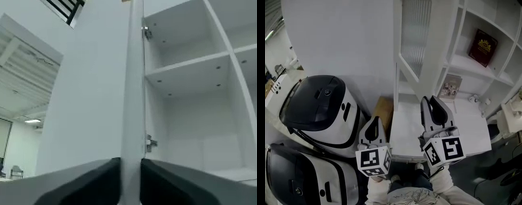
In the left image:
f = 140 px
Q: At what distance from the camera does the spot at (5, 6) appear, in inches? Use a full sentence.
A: Measured from the camera, the spot at (5, 6) is 38.0 in away.
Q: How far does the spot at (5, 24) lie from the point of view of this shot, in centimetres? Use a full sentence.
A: The distance between the lens and the spot at (5, 24) is 108.3 cm.
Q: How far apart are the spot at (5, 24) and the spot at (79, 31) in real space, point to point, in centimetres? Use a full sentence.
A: The spot at (5, 24) and the spot at (79, 31) are 85.1 cm apart.
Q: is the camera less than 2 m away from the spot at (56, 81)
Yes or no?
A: Yes
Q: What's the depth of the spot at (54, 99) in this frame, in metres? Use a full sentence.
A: Along the camera's viewing axis, the spot at (54, 99) is 1.326 m out.
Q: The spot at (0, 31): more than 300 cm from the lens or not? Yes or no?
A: No
